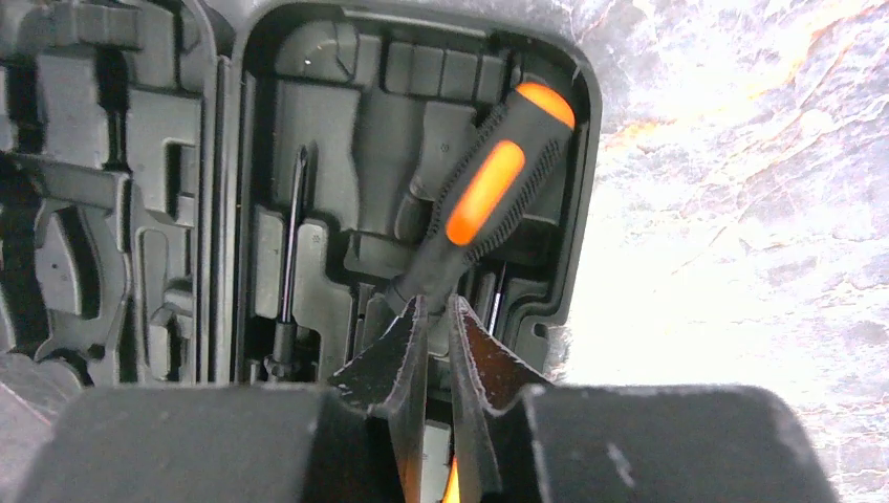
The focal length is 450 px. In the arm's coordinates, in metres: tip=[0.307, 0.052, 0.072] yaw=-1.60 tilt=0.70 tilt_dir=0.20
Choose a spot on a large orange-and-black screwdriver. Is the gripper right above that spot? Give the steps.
Large orange-and-black screwdriver: pixel (504, 168)
Where the gripper would land: (448, 289)
Gap right in the picture ≈ 0.019 m
Gap up in the picture ≈ 0.044 m
Picture right, in the arm's axes = (cos(yaw), sin(yaw)) = (cos(-1.60), sin(-1.60)) = (-0.029, -1.000)
Picture up, in the arm's axes = (-sin(yaw), cos(yaw)) = (1.000, -0.029)
Move = gap right · picture right + gap up · picture up = 0.019 · (-0.029, -1.000) + 0.044 · (1.000, -0.029) = (0.043, -0.020) m
New position = tip + move = (0.307, 0.052) + (0.043, -0.020) = (0.350, 0.032) m
Length of the move = √(0.043² + (-0.020)²) = 0.047 m
Lined up (within 0.02 m)? 0.047 ≥ 0.02, so no
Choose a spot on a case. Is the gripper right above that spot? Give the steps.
Case: pixel (165, 105)
Where the gripper would land: (448, 289)
Gap right in the picture ≈ -0.125 m
Gap up in the picture ≈ 0.069 m
Picture right, in the arm's axes = (cos(yaw), sin(yaw)) = (cos(-1.60), sin(-1.60)) = (-0.029, -1.000)
Picture up, in the arm's axes = (-sin(yaw), cos(yaw)) = (1.000, -0.029)
Move = gap right · picture right + gap up · picture up = -0.125 · (-0.029, -1.000) + 0.069 · (1.000, -0.029) = (0.073, 0.123) m
New position = tip + move = (0.307, 0.052) + (0.073, 0.123) = (0.380, 0.175) m
Length of the move = √(0.073² + 0.123²) = 0.143 m
Lined up (within 0.02 m)? 0.143 ≥ 0.02, so no
